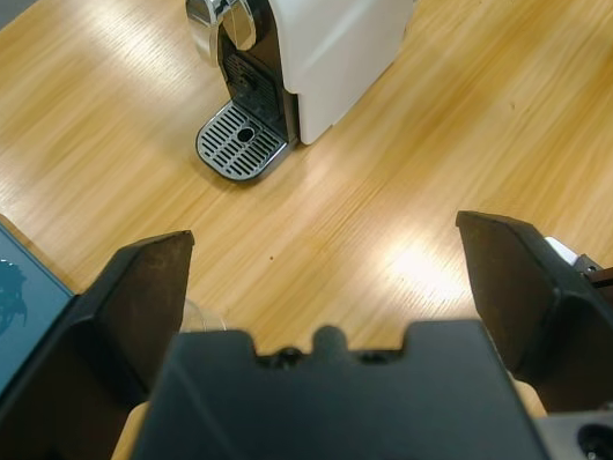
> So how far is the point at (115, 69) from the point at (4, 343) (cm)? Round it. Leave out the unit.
33
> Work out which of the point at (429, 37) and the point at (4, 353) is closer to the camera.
point at (4, 353)
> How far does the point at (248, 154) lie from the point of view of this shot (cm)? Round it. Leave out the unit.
38
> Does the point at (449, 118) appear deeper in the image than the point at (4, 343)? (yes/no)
Yes
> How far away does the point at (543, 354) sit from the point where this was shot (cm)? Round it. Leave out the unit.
8
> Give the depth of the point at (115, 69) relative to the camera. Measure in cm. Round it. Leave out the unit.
44
